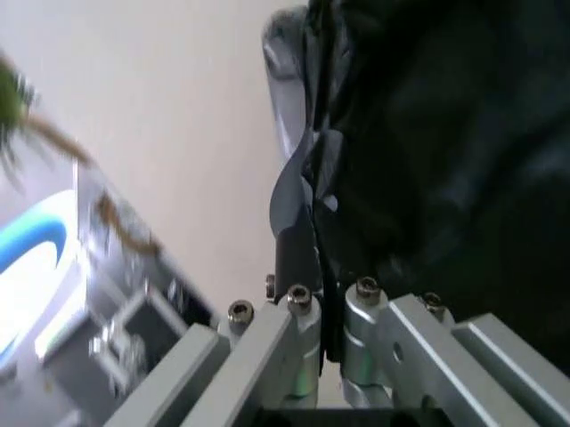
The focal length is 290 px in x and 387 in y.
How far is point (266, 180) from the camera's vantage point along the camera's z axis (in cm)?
43.0
